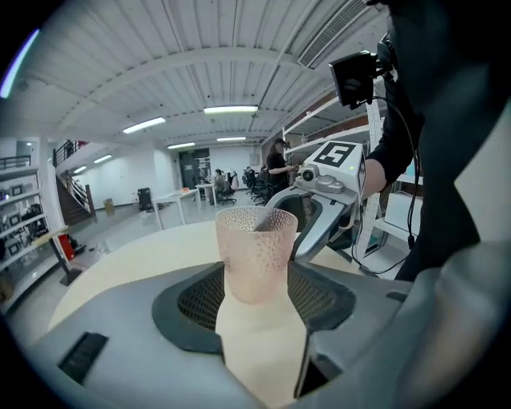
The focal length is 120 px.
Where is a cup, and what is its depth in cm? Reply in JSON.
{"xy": [255, 252], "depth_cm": 8.9}
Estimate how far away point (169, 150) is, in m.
4.822
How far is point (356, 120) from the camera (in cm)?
129.9
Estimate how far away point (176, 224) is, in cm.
261.3
